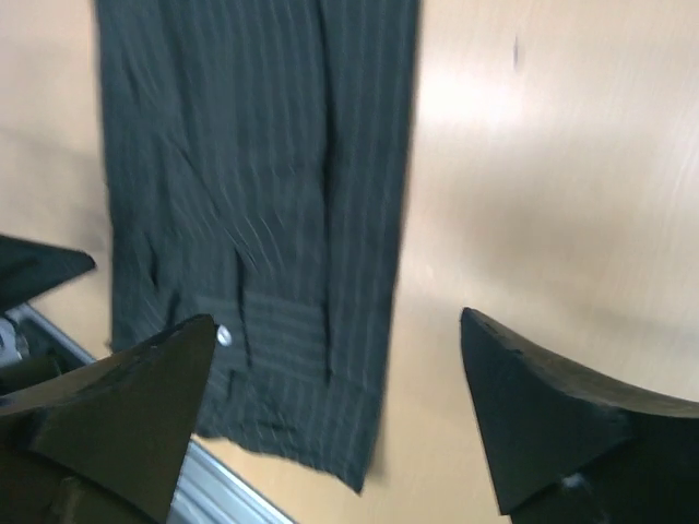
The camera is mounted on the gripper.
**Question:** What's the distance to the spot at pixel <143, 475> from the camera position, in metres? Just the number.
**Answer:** 0.10

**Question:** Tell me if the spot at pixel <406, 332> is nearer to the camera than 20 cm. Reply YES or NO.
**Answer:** NO

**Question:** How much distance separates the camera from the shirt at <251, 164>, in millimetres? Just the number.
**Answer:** 266

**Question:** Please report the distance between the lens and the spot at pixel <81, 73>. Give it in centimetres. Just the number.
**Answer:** 37

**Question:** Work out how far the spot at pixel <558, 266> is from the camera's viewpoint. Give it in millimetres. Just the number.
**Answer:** 189

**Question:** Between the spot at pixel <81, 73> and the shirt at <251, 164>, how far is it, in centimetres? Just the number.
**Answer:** 23

